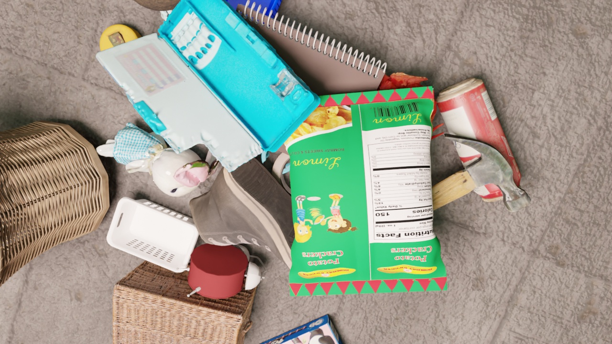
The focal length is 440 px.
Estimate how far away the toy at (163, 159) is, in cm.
64.6
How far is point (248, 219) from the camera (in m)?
0.590
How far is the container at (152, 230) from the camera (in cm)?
68.0
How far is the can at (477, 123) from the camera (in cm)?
62.0
